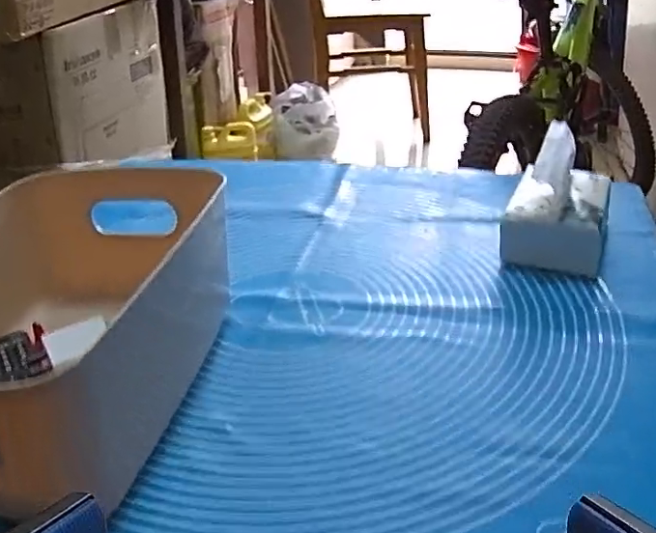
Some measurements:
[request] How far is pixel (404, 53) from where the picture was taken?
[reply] 2526 mm
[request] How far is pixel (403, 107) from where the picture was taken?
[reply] 2742 mm
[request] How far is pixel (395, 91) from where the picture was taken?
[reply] 2845 mm
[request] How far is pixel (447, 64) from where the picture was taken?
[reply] 3336 mm
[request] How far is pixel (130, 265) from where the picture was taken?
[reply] 613 mm
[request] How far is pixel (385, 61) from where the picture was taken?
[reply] 2731 mm
